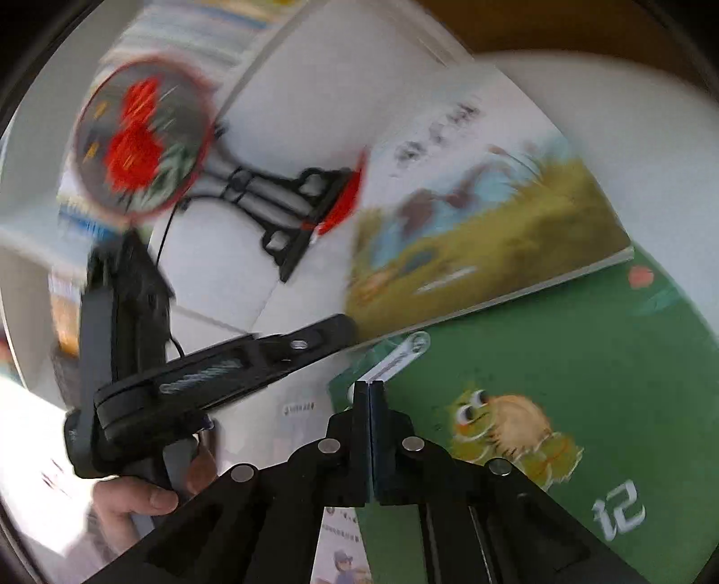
Input: Depth difference? the spot at (419, 242) vs. the spot at (543, 428). [cm] Use a full sentence.
Output: The additional distance from the camera to the spot at (419, 242), beyond the spot at (543, 428), is 8.1 centimetres.
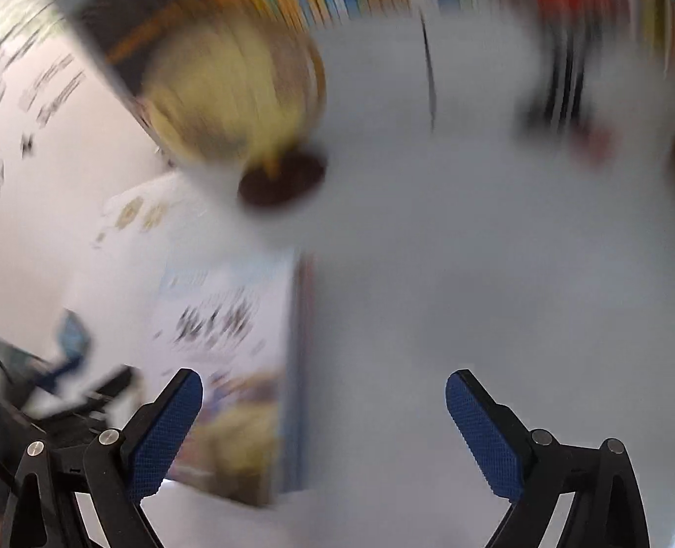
Input: Depth difference? the spot at (228, 486) vs. the spot at (475, 403). [cm] Use a full sentence.
Output: The additional distance from the camera to the spot at (228, 486), beyond the spot at (475, 403), is 10.3 centimetres.
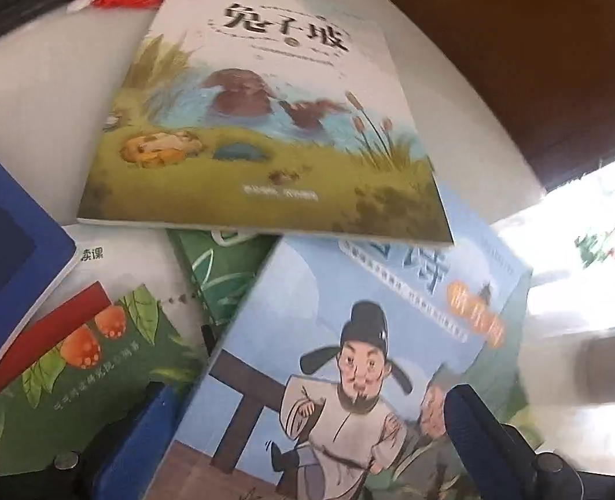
Input: Depth difference? the spot at (599, 158) vs. the spot at (124, 433). [cm] Use a full sentence.
Output: The additional distance from the camera to the spot at (599, 158), beyond the spot at (124, 433), is 18.1 centimetres.
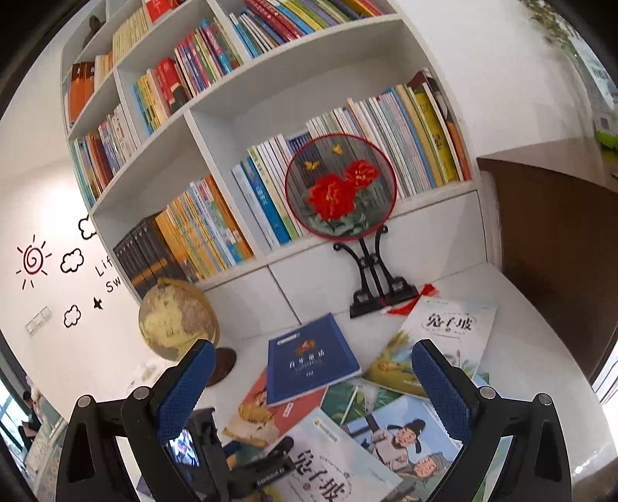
Input: Depth difference? the spot at (155, 259) vs. the spot at (299, 413). [cm] Use a full sentence.
Output: The additional distance from the camera to the spot at (155, 259), beyond the spot at (299, 413), is 24.1 centimetres.
